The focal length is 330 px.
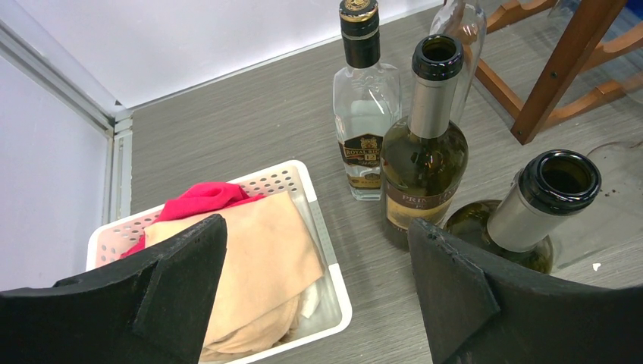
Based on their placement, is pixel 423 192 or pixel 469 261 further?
pixel 423 192

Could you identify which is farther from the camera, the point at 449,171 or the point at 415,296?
the point at 415,296

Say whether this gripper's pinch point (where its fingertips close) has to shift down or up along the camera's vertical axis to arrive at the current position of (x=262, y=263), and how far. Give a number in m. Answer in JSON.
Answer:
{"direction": "down", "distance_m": 0.069}

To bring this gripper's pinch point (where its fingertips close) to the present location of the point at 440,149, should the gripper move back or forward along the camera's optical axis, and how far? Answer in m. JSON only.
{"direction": "forward", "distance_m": 0.098}

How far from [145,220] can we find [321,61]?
403 mm

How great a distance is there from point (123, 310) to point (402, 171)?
0.741 feet

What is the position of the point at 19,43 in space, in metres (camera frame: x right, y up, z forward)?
(-0.454, 0.211, 0.488)

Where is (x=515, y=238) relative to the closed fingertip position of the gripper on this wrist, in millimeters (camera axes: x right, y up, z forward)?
(110, -12, 30)

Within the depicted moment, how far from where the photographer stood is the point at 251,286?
0.35m

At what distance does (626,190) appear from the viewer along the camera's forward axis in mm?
407

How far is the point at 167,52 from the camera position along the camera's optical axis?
0.59 meters

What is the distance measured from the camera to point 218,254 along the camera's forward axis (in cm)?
13.9

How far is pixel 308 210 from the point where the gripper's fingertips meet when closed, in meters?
0.28

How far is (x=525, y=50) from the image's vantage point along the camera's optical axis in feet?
1.76

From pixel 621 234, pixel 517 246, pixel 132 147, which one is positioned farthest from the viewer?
pixel 132 147

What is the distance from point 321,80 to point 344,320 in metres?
0.42

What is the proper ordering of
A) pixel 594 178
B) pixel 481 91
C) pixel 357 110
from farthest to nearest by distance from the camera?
pixel 481 91
pixel 357 110
pixel 594 178

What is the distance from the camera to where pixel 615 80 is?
442 mm

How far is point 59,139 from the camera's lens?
533 millimetres

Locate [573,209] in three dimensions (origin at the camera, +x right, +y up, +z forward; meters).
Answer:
(0.106, -0.011, 0.136)

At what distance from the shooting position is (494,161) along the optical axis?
457mm

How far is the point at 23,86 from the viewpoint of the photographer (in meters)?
0.49

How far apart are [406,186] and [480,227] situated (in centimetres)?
7.3

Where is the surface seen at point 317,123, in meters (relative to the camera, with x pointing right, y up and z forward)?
(-0.006, 0.100, 0.544)

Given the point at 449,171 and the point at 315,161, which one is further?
the point at 315,161

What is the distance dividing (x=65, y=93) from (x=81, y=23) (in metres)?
0.13

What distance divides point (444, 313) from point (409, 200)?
0.19 metres
